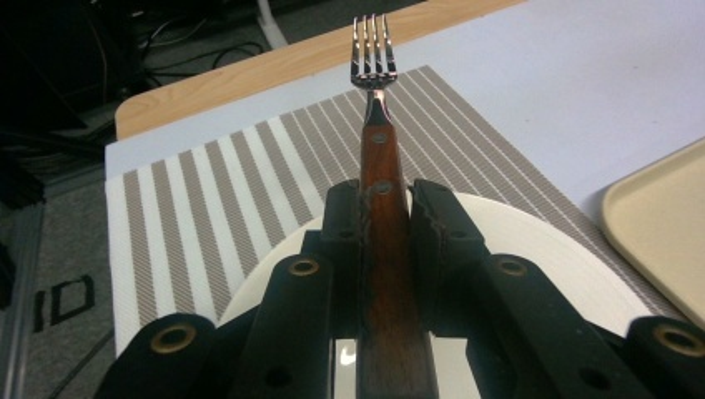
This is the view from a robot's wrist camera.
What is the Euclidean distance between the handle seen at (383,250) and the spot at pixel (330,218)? 1.9 cm
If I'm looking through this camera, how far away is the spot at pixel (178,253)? 24.6 cm
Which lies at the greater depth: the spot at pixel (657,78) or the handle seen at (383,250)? the spot at pixel (657,78)
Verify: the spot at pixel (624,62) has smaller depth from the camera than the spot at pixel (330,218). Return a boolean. false
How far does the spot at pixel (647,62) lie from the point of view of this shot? 32.4 cm
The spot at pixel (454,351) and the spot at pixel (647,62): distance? 32.4 cm
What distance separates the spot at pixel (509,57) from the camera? 34.4 cm
